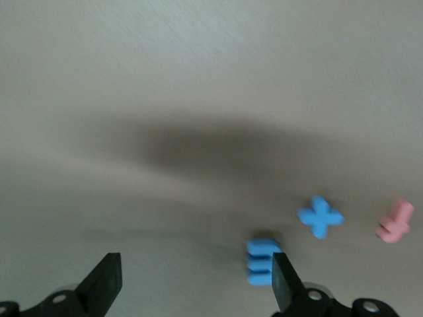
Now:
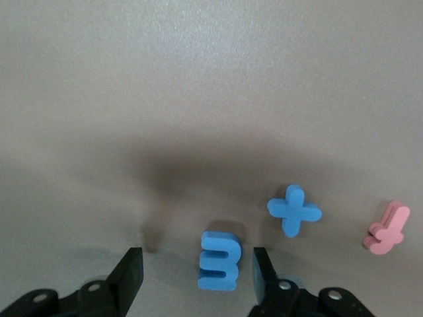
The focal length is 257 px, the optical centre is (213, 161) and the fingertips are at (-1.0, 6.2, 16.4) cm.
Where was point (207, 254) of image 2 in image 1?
[254, 258]
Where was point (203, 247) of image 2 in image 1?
[249, 252]
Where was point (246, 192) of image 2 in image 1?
[279, 206]
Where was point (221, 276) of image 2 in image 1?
[267, 274]
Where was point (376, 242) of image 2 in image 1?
[387, 232]
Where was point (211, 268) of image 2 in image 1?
[258, 268]
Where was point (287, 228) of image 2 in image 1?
[316, 230]
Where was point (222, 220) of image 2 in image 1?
[261, 229]
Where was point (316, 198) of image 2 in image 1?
[337, 204]
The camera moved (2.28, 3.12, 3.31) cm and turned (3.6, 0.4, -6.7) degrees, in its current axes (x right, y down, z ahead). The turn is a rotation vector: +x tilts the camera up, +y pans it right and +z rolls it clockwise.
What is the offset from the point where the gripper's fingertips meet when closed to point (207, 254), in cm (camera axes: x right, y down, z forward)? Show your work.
Same point in image 1: (254, 258)
Lens distortion: small
Corrected for the turn = (254, 258) rotated by (-3.6, -0.4, 6.7) degrees = (240, 281)
Disparity in x = 240 − 207 = 33 px
Pixels from centre = 240 − 213 = 27 px
Depth = (focal length × move right − pixels from centre × move ahead) / disparity = (257 × 2.28 − 27 × 3.31) / 33 = (585.96 − 89.37) / 33 = 496.59 / 33 = 15.0 cm
Right of the camera = (x − centre x) × depth / focal length = (207 − 213) × 15.0 / 257 = -0.4 cm
Down from the camera = (y − centre y) × depth / focal length = (254 − 161) × 15.0 / 257 = 5.4 cm
Offset = (right, down, depth) − fingertips = (-0.4, 5.4, 15.0) − (-1.0, 6.2, 16.4) = (0.6, -0.8, -1.4) cm
If I closed now, would that point be between the fingertips? yes
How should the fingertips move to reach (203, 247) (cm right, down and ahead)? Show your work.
Same point in image 1: (249, 252)
Lens distortion: small
Corrected for the turn = (249, 252) rotated by (-3.6, -0.4, 6.7) degrees = (236, 274)
Disparity in x = 236 − 203 = 33 px
Pixels from centre = 236 − 213 = 23 px
Depth = (focal length × move right − pixels from centre × move ahead) / disparity = (257 × 2.28 − 23 × 3.31) / 33 = (585.96 − 76.13) / 33 = 509.83 / 33 = 15.4 cm
Right of the camera = (x − centre x) × depth / focal length = (203 − 213) × 15.4 / 257 = -0.6 cm
Down from the camera = (y − centre y) × depth / focal length = (247 − 161) × 15.4 / 257 = 5.2 cm
Offset = (right, down, depth) − fingertips = (-0.6, 5.2, 15.4) − (-1.0, 6.2, 16.4) = (0.4, -1.0, -1.0) cm
If I closed now, would that point be between the fingertips? maybe
